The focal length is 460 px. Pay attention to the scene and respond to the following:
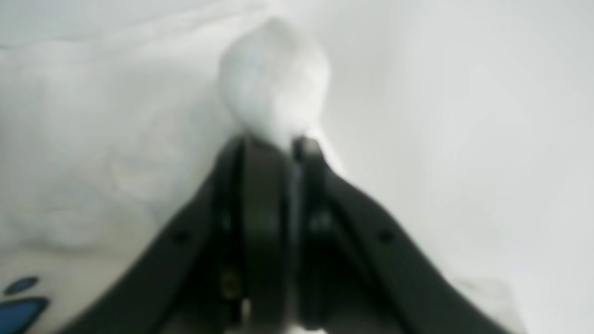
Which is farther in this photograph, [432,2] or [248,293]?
[432,2]

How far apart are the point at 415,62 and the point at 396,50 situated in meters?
0.011

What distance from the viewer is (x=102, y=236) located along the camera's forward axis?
182mm

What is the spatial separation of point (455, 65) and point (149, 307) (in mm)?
220

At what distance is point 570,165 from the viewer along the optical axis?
230mm

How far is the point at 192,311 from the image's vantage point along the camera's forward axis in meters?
0.076

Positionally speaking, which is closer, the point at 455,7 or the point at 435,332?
the point at 435,332

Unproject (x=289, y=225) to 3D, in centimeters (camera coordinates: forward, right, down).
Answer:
(9.6, -0.2, 1.3)

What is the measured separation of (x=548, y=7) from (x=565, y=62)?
1.35 inches

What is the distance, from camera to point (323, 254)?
0.097m

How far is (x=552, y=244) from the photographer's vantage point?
21.8 cm

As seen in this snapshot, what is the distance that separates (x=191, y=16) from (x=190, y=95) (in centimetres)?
4.7

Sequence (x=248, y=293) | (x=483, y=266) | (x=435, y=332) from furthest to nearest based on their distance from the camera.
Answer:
(x=483, y=266), (x=248, y=293), (x=435, y=332)

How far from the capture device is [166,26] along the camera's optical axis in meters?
0.245

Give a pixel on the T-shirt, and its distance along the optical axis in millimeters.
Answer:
(85,143), 226 millimeters

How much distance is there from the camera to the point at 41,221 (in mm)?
186

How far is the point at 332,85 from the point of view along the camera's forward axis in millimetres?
239

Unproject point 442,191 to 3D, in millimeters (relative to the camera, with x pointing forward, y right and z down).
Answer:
(224, 71, 12)
